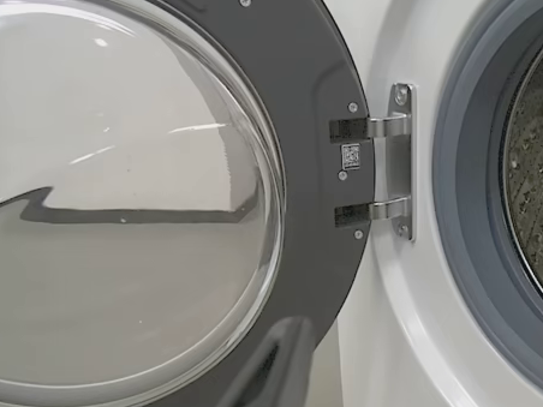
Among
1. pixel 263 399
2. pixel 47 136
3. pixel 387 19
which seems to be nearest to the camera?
pixel 263 399

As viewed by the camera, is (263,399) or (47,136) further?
(47,136)

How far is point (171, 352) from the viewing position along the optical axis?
486mm

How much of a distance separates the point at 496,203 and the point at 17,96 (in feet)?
1.22

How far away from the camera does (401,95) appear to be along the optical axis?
19.47 inches

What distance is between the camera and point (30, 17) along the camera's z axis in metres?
0.39

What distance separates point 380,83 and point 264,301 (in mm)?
212

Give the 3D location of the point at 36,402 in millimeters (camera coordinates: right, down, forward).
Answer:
(-168, 146, 463)

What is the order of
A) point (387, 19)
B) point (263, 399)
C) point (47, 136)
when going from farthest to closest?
point (387, 19) → point (47, 136) → point (263, 399)

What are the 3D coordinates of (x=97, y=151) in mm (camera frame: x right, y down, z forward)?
(-109, -32, 415)

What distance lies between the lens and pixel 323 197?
1.608 ft

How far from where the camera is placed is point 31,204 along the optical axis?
16.28 inches

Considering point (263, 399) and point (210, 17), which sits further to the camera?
point (210, 17)

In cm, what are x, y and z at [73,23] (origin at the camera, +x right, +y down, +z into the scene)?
(-11.6, -10.8, 39.4)

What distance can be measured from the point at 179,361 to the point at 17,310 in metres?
0.12

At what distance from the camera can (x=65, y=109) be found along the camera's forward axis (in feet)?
1.32

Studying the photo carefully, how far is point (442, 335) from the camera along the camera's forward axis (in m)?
0.52

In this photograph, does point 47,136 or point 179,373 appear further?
point 179,373

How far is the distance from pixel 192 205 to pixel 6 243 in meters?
0.12

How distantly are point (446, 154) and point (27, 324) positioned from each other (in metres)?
0.33

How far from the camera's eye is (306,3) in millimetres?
445

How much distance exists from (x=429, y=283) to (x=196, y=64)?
0.893ft

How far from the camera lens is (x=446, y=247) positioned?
0.49 metres
